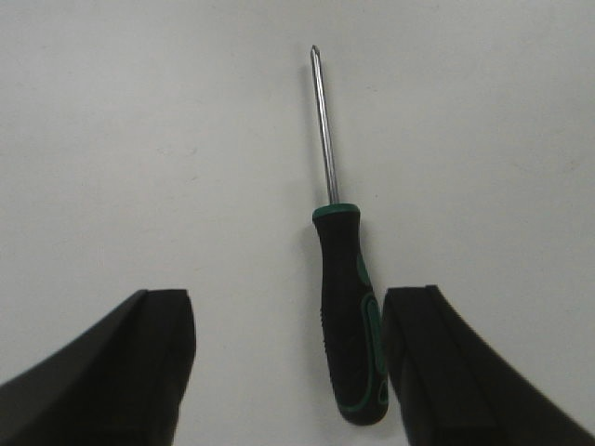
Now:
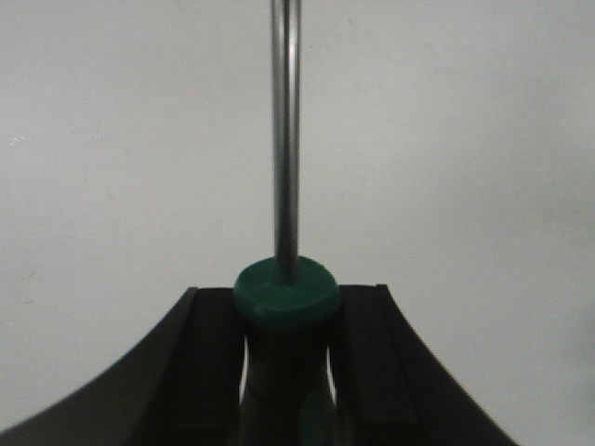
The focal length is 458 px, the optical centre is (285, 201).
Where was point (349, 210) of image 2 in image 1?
[538, 59]
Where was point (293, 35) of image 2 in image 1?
moved
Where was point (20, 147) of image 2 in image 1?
[168, 28]
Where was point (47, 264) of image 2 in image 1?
[210, 143]
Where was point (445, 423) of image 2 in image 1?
on the gripper
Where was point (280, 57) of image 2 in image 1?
moved
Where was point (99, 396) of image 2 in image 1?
on the gripper
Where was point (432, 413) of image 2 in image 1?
on the gripper
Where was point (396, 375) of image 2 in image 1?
on the gripper
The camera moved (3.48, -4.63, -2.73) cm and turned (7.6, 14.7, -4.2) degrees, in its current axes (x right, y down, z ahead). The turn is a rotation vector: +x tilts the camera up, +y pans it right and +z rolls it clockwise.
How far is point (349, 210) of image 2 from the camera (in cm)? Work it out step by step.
Same point in image 1: (538, 59)
Lens distortion: small
Without the rotation = (538, 59) rotated by (-7.6, -14.7, 4.2) degrees = (403, 146)
Disparity in y = 146 - 210 = -64 px
Pixels from centre = 146 - 201 = -55 px
Depth = (focal length * move down - pixels from centre * move ahead) / disparity = (458 * (-4.63) - (-55) * (-2.73)) / (-64) = (-2120.54 - 150.15) / (-64) = -2270.69 / (-64) = 35.5 cm
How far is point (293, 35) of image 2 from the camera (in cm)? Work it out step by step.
Same point in image 1: it moved, so can't triangulate
Estimated depth: about 10.0 cm
